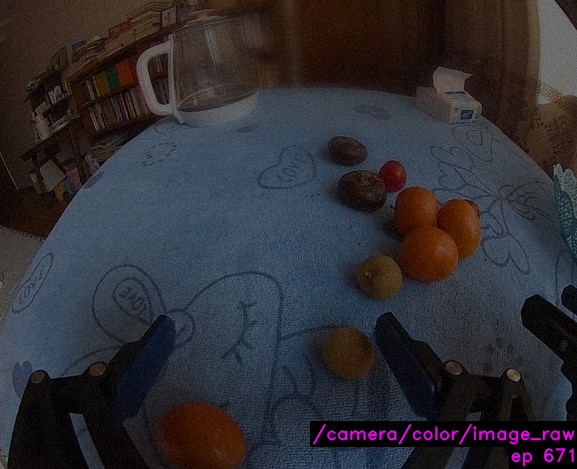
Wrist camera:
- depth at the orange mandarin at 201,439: 0.068 meters
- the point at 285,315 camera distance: 0.141 meters
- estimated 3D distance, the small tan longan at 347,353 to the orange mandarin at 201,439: 0.077 meters
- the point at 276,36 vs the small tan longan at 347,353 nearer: The small tan longan at 347,353
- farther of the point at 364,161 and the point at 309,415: The point at 364,161
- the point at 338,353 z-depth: 0.108 meters
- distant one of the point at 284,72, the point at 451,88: The point at 284,72
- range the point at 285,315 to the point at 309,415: 0.061 meters
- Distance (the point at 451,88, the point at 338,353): 0.517 meters
